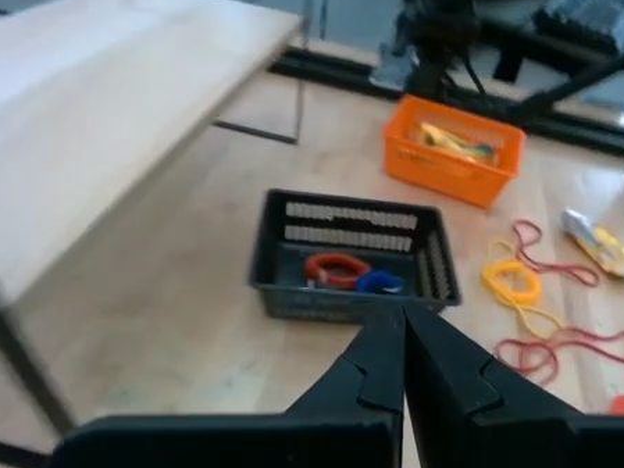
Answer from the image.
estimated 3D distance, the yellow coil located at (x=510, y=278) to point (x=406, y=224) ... 115 mm.
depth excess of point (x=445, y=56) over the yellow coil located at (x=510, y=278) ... 211 mm.
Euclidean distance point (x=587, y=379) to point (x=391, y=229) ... 202 mm.
